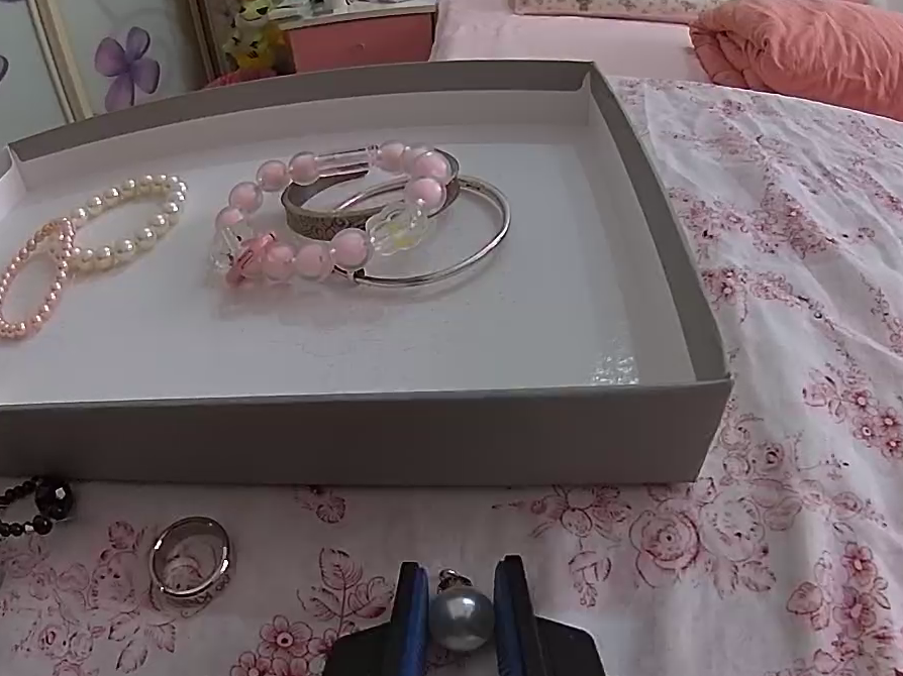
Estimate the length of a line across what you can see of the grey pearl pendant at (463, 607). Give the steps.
True size ≈ 1.4 cm
Edge pixels: (450, 649), (472, 582)
Size in pixels = √((472 - 450)² + (649 - 582)²) = 71 px
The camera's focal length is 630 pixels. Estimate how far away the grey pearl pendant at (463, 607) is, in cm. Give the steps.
Depth = focal length · true size / size in pixels = 630 · 1.4 / 71 = 12.4 cm
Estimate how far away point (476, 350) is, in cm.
17.2
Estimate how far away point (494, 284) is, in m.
0.190
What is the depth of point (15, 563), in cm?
13.4
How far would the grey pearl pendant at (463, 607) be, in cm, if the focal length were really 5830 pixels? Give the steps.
Depth = focal length · true size / size in pixels = 5830 · 1.4 / 71 = 115.0 cm
